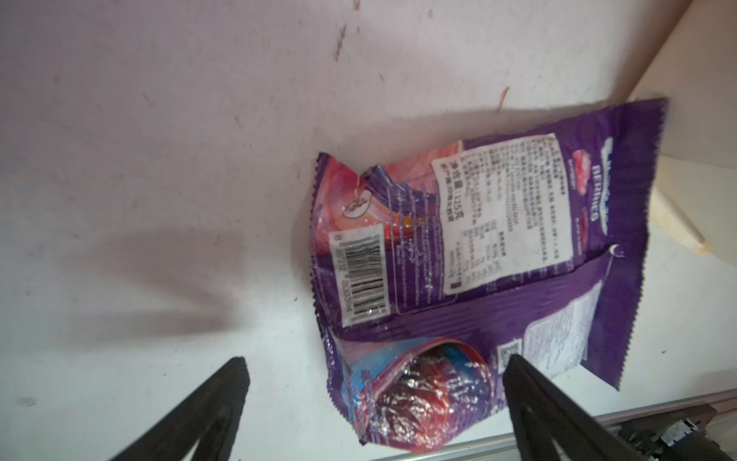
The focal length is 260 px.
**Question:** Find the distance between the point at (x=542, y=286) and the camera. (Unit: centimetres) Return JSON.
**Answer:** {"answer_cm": 10.8}

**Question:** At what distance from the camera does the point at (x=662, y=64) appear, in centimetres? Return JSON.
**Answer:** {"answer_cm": 10.6}

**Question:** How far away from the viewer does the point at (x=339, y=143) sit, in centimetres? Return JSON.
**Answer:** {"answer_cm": 9.2}

